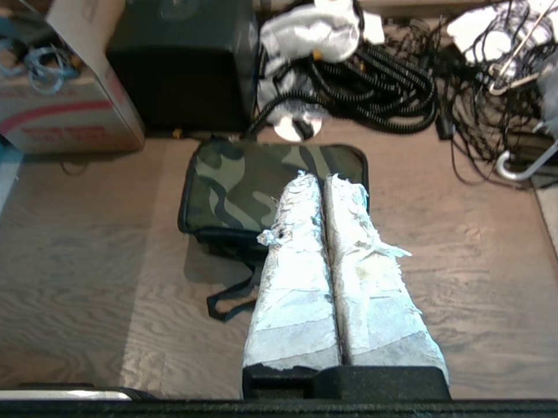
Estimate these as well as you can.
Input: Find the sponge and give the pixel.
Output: I can't find the sponge in this picture.
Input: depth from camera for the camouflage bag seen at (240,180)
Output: 648 millimeters
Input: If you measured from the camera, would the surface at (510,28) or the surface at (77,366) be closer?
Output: the surface at (77,366)
